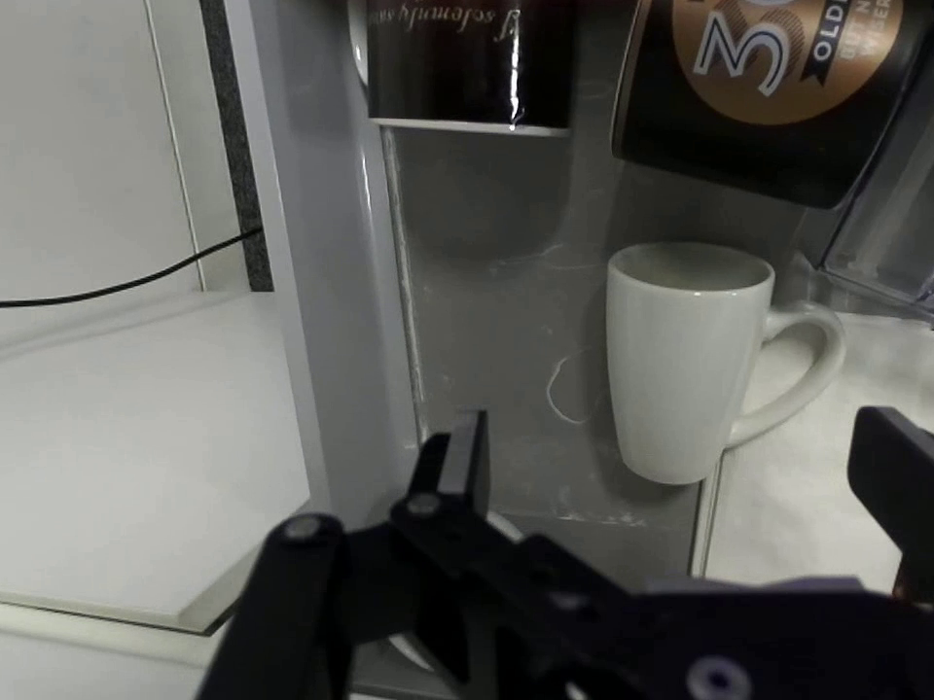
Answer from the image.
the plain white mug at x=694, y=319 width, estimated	10.2 cm
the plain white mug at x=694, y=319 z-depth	26.7 cm
